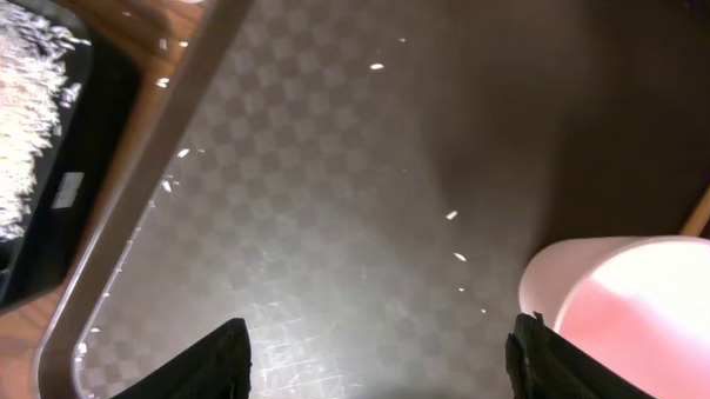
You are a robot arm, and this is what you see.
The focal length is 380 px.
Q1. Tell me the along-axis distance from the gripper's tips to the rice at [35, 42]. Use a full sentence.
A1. The along-axis distance from the fingertips to the rice at [35, 42] works out to 19 centimetres.

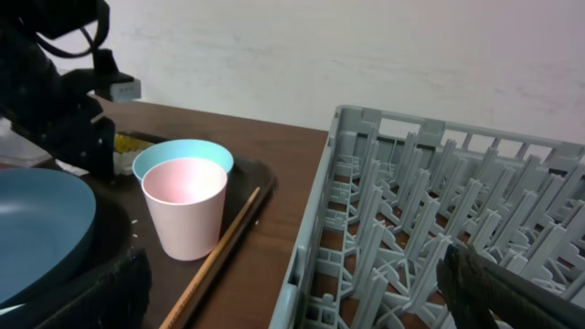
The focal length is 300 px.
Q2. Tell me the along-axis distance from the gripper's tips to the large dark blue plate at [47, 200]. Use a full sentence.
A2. The along-axis distance from the fingertips to the large dark blue plate at [47, 200] works out to 20 centimetres.

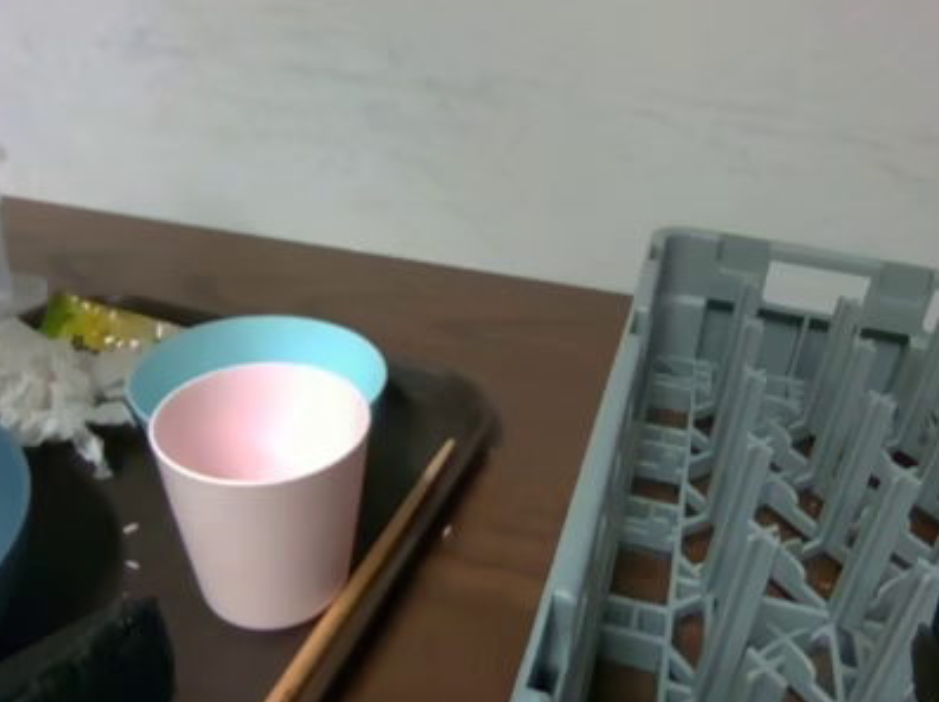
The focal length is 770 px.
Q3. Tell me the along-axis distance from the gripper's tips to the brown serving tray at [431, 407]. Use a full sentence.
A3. The along-axis distance from the fingertips to the brown serving tray at [431, 407] works out to 31 centimetres.

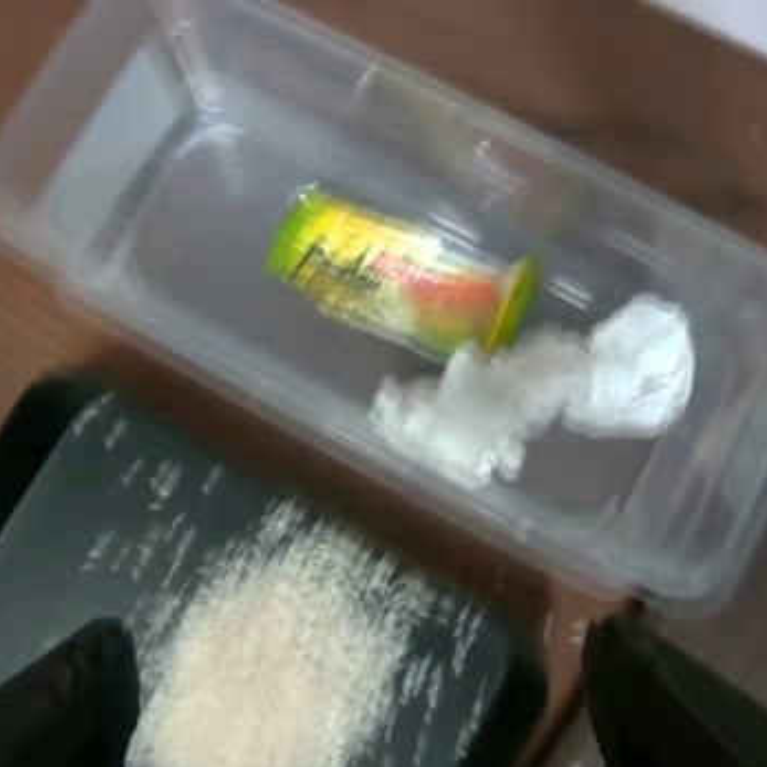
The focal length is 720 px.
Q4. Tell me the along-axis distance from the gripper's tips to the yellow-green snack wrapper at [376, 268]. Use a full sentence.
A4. The along-axis distance from the fingertips to the yellow-green snack wrapper at [376, 268] works out to 29 centimetres.

